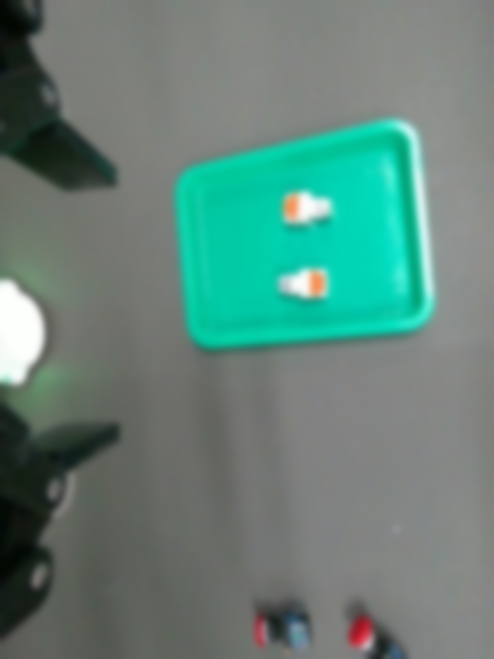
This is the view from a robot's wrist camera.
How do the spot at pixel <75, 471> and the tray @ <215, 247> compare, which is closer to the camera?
the tray @ <215, 247>
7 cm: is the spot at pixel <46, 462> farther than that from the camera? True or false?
true
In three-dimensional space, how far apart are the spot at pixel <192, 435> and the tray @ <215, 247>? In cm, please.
29.0 cm
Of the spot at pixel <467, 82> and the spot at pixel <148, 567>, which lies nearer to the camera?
the spot at pixel <467, 82>
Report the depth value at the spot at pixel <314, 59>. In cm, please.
54.3 cm
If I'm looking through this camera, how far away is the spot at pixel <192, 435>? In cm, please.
61.7 cm
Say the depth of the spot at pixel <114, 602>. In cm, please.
67.0 cm
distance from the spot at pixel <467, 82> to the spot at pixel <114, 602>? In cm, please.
92.8 cm
